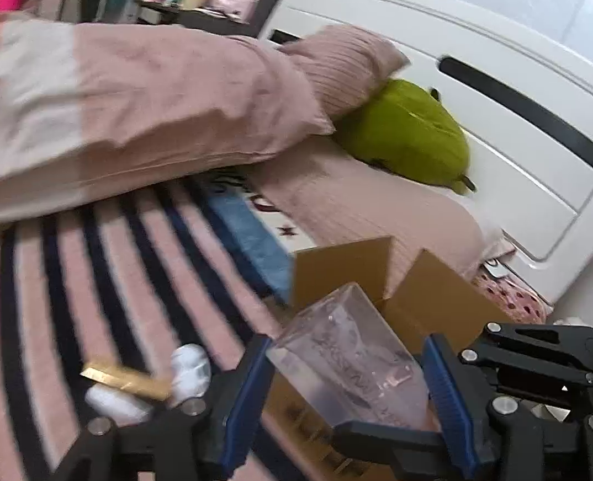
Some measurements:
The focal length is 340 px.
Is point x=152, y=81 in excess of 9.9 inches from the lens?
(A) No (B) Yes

B

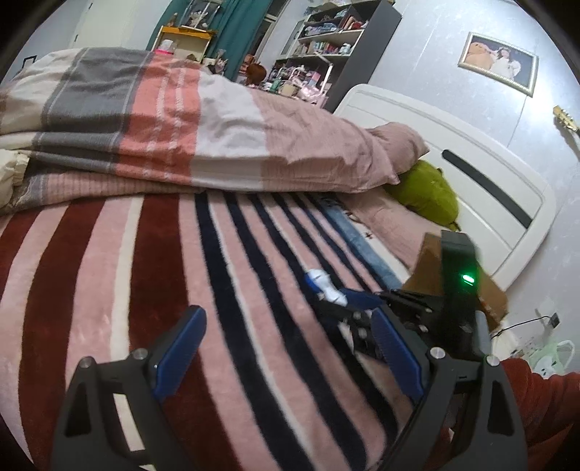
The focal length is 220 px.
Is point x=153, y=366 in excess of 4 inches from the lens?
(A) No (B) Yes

A

